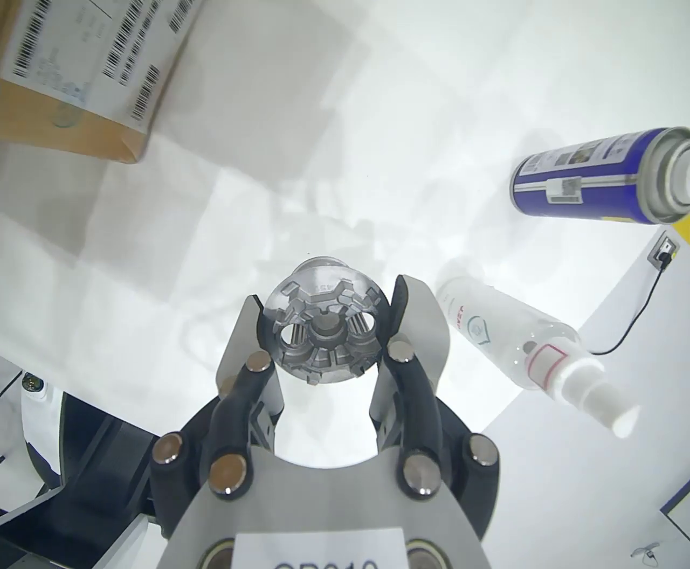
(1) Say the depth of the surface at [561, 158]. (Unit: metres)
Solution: The camera is 0.142 m from the surface at [561, 158].
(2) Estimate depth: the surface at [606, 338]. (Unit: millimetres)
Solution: Estimated at 884 mm.
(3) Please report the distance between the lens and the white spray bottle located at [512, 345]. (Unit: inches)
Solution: 5.0 in or so.
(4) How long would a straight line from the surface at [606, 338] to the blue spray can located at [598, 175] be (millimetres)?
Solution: Close to 1178 mm.
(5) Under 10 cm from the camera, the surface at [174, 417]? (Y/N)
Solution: N
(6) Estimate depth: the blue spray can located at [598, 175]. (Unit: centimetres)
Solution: About 11.8 cm from the camera.
